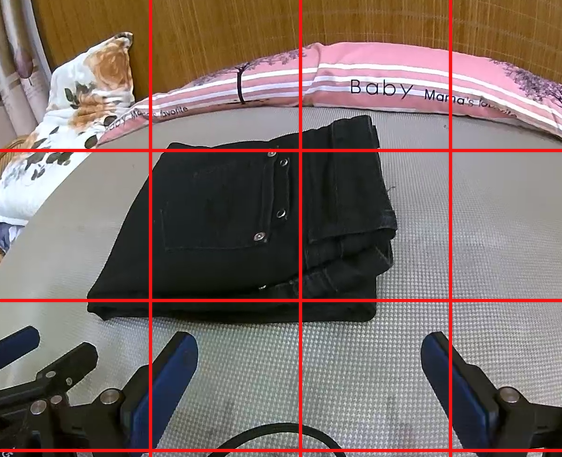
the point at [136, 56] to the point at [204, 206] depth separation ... 37.2 cm
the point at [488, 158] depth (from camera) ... 30.1 cm
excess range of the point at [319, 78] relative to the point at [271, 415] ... 25.5 cm
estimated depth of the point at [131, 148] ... 51.0 cm
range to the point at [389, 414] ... 14.0 cm
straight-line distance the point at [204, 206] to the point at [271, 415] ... 19.4 cm
